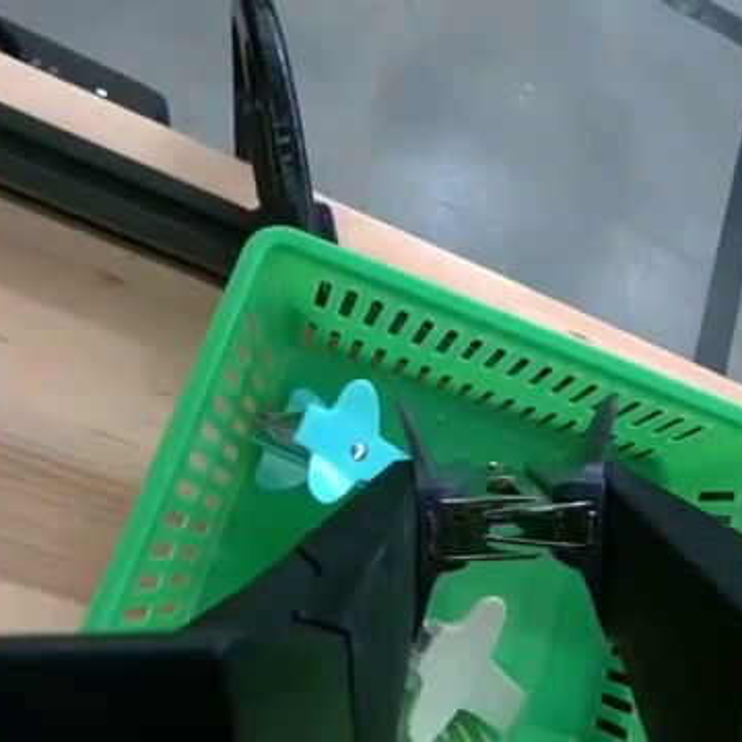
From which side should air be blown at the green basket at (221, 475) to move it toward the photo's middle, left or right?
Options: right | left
left
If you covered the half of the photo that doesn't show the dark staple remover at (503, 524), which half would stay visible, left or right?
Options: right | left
right
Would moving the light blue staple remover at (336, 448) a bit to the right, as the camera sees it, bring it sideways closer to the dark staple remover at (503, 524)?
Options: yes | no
yes
